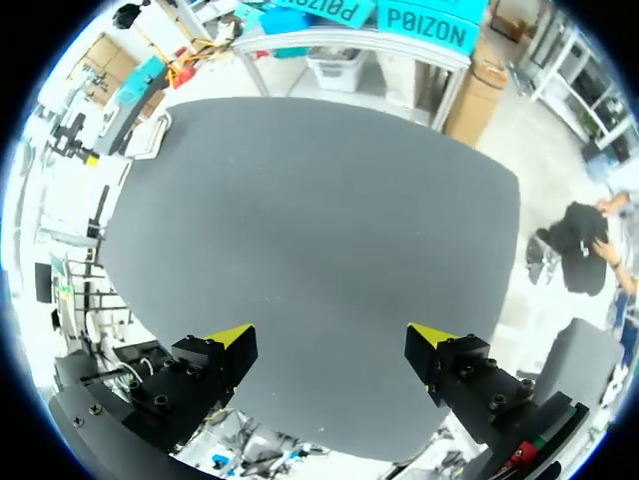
Q: What's the distance between the spot at 398,158 and the spot at 282,125? In mm, please. Don't use digits.
A: two hundred fifty-eight millimetres
Q: is the spot at 493,308 nearer to camera compared to the spot at 242,151
A: yep
Q: how far away is the spot at 493,308 from the spot at 200,279
In mm, please. Don't use digits.
A: five hundred seventy-seven millimetres
Q: In this image, is the spot at 304,227 over 260 millimetres away from the camera?
A: yep
Q: Along the viewing direction, how far away is the spot at 200,279? In mm, please. Don't use digits.
A: three hundred seventy-five millimetres
